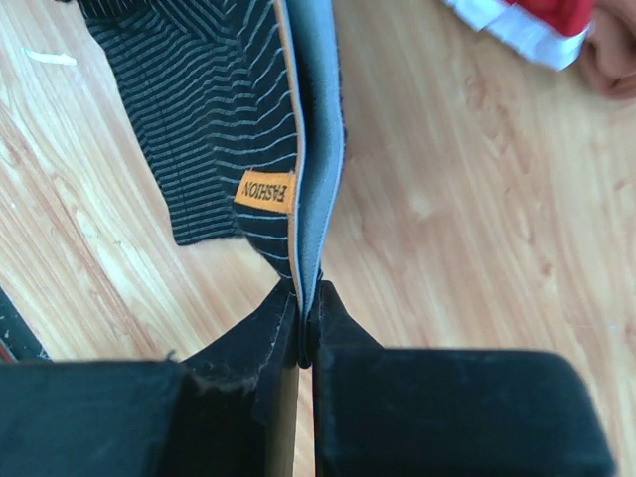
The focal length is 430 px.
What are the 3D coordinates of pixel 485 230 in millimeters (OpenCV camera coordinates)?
(127, -6, 319)

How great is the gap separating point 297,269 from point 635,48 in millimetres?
275

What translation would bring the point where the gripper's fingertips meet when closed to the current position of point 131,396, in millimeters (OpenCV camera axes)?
(-11, -5, -117)

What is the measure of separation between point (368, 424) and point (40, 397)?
0.025 meters

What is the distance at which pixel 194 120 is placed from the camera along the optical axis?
269 mm

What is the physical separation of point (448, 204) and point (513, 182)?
0.051 meters

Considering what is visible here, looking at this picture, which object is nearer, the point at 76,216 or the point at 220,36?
the point at 220,36

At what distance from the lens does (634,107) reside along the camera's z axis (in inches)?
12.06

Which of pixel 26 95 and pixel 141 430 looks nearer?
pixel 141 430

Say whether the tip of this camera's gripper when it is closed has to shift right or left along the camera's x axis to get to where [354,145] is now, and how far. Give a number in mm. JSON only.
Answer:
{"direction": "right", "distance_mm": 29}

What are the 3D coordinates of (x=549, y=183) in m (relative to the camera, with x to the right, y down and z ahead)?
(0.173, -0.041, 0.315)

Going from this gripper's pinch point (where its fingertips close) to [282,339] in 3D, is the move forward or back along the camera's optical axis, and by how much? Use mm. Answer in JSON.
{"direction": "back", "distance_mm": 59}

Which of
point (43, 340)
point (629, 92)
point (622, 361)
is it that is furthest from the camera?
point (622, 361)

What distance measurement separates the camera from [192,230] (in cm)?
29.7

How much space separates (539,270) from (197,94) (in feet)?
0.922

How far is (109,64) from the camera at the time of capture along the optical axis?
0.271 m

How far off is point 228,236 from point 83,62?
0.143m

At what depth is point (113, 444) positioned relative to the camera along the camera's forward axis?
3.1cm

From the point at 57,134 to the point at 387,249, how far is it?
238mm

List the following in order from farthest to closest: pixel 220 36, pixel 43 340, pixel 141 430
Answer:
pixel 43 340, pixel 220 36, pixel 141 430

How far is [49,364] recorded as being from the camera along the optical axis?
35 millimetres

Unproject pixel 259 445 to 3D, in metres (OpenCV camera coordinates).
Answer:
(-0.008, 0.030, 0.061)

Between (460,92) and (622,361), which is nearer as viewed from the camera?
(460,92)

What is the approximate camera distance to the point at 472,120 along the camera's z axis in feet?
0.982

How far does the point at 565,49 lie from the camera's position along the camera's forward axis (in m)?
0.242

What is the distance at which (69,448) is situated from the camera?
0.031m

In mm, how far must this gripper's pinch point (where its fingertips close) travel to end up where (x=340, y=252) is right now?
166
